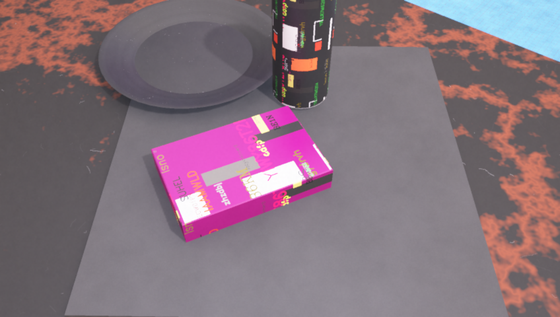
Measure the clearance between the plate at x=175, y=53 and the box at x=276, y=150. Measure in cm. 3.6 cm
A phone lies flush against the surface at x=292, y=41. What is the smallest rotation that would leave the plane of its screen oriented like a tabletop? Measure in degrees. 90 degrees
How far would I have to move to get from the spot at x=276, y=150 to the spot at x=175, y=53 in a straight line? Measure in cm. 18.8 cm
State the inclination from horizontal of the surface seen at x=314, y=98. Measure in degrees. 90 degrees
